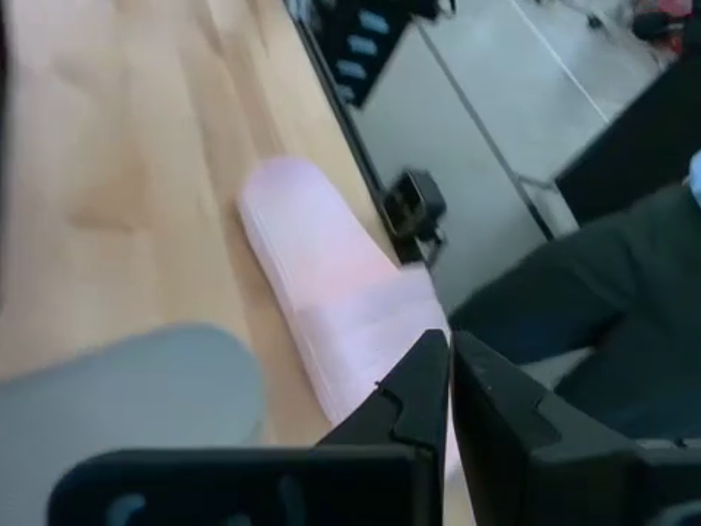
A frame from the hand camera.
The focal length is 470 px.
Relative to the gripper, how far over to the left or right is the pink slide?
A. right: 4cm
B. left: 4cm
B. left: 4cm

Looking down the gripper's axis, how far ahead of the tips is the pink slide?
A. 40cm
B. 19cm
B. 19cm

